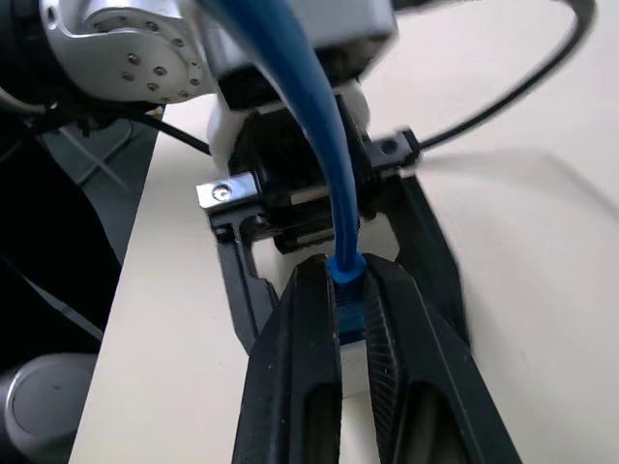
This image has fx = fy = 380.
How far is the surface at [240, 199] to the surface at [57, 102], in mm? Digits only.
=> 145
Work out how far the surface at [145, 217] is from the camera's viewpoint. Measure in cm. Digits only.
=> 26
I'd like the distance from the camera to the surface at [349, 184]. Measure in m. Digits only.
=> 0.07
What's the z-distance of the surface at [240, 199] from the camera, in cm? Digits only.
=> 13
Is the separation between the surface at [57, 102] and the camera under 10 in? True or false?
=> True
